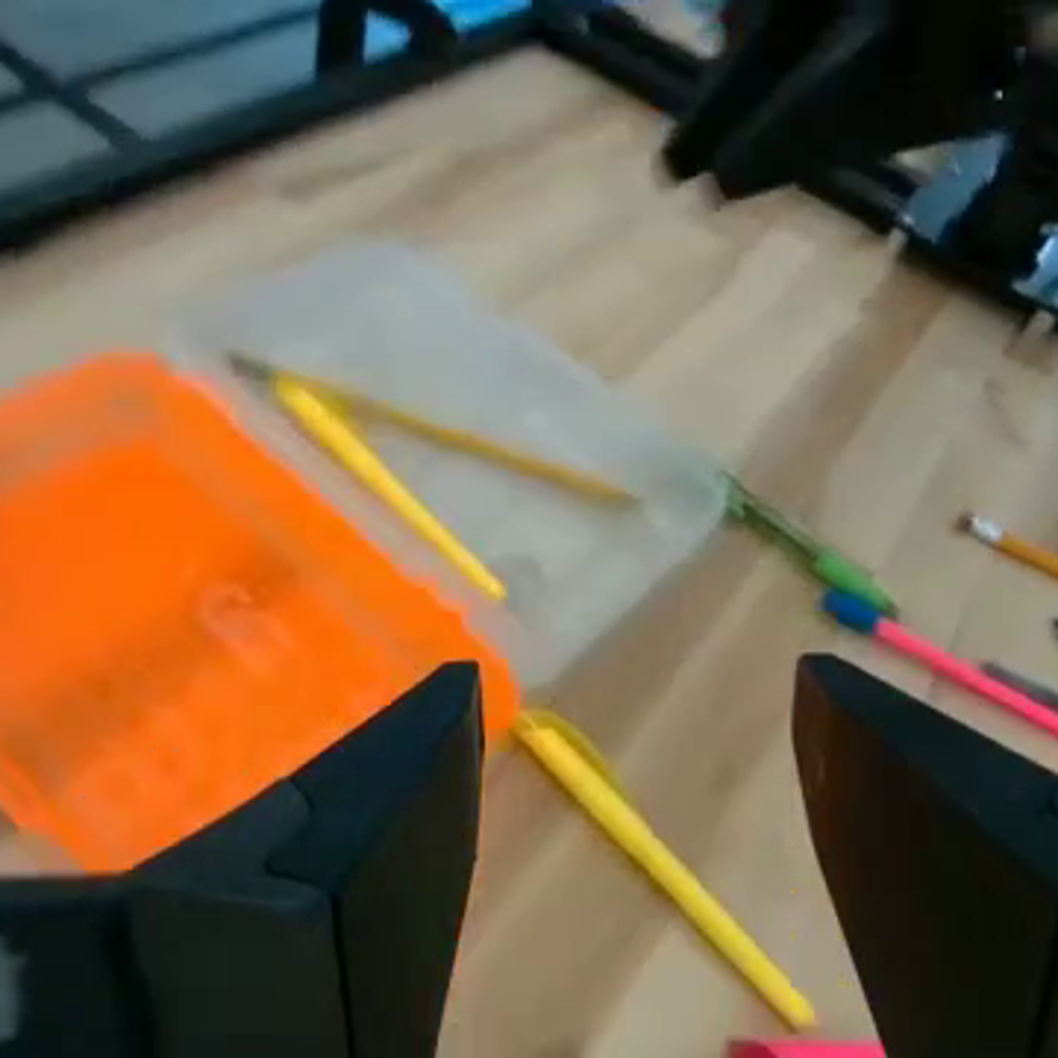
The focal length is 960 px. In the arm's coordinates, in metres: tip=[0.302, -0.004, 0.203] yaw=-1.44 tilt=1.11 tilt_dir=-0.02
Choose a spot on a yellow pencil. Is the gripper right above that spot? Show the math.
Yellow pencil: pixel (310, 409)
Going straight down, the gripper lands: below the image
Offset right in the image ≈ -0.065 m
Offset up in the image ≈ 0.252 m
Image right, in the arm's axes = (cos(yaw), sin(yaw)) = (cos(-1.44), sin(-1.44)) = (0.130, -0.991)
Image up, in the arm's axes = (-sin(yaw), cos(yaw)) = (0.991, 0.130)
Move = offset right × image right + offset up × image up = -0.065 × (0.130, -0.991) + 0.252 × (0.991, 0.130) = (0.241, 0.097) m
Target = tip + move = (0.302, -0.004) + (0.241, 0.097) = (0.543, 0.093) m
Distance to move = √(0.241² + 0.097²) = 0.260 m
Lined up (within 0.02 m)? 0.260 ≥ 0.02, so no
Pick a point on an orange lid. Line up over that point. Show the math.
Orange lid: pixel (148, 627)
Going straight down, the gripper lands: below the image
Offset right in the image ≈ -0.099 m
Offset up in the image ≈ 0.138 m
Image right, in the arm's axes = (cos(yaw), sin(yaw)) = (cos(-1.44), sin(-1.44)) = (0.130, -0.991)
Image up, in the arm's axes = (-sin(yaw), cos(yaw)) = (0.991, 0.130)
Move = offset right × image right + offset up × image up = -0.099 × (0.130, -0.991) + 0.138 × (0.991, 0.130) = (0.124, 0.116) m
Target = tip + move = (0.302, -0.004) + (0.124, 0.116) = (0.426, 0.112) m
Distance to move = √(0.124² + 0.116²) = 0.170 m
Already lined up (within 0.02 m)? 0.170 ≥ 0.02, so no
